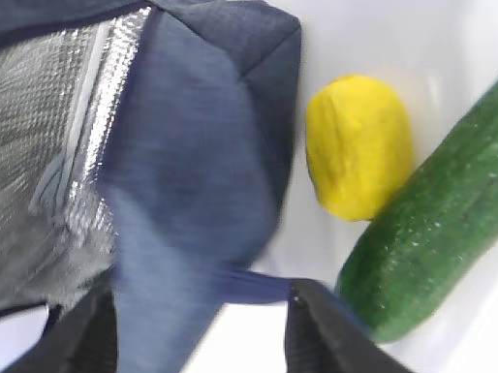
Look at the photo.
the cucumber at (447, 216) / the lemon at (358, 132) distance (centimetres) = 5
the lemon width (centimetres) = 4
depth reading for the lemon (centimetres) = 19
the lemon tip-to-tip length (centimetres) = 6
